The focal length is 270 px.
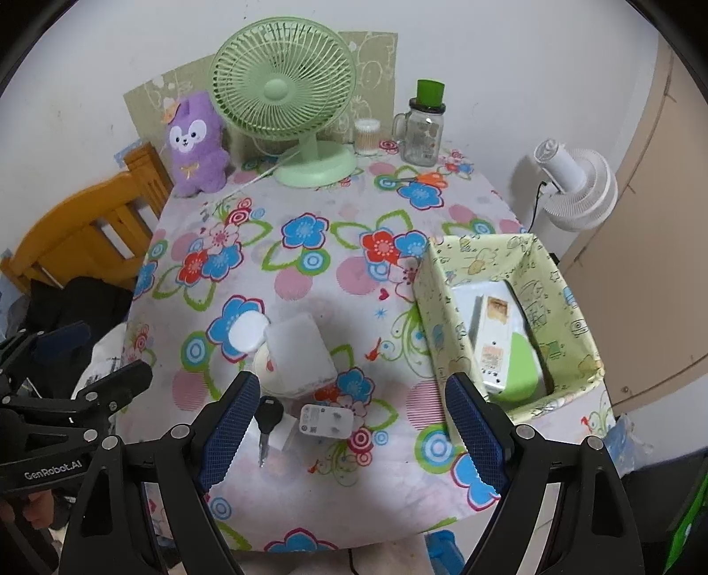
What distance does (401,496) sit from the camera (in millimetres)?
224

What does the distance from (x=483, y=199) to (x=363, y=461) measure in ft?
1.58

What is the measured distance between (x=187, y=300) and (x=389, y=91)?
1.914ft

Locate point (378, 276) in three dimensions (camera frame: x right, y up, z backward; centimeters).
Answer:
(3.6, 3.5, -36.4)

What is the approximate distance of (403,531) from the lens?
7.98 inches

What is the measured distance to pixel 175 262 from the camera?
1.292ft

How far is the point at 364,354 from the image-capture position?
309 mm

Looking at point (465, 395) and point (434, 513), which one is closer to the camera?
point (465, 395)

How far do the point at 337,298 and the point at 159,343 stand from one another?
0.872 feet

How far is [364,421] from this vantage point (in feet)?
0.88

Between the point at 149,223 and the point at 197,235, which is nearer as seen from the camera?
the point at 197,235

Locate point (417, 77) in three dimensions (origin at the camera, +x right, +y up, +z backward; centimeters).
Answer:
(14.6, 50.4, -44.1)

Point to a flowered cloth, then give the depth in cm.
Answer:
(310,283), 36.0 cm

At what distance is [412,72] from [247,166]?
1.427ft

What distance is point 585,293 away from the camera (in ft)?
3.33

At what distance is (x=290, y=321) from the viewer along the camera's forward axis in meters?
0.29

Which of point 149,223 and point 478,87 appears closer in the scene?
point 478,87

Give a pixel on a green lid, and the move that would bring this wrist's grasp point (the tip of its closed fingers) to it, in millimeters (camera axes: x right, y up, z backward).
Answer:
[431,93], offset (144, 417, -244)

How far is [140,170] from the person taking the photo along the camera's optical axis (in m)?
0.42

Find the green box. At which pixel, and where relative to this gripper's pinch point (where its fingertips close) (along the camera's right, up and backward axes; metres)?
(447, 310), offset (0.083, 0.030, -0.101)

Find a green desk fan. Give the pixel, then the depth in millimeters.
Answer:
(288, 106), 301 millimeters

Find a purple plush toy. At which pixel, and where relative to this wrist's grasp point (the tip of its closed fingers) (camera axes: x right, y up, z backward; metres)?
[195, 142], offset (-0.305, 0.349, -0.269)
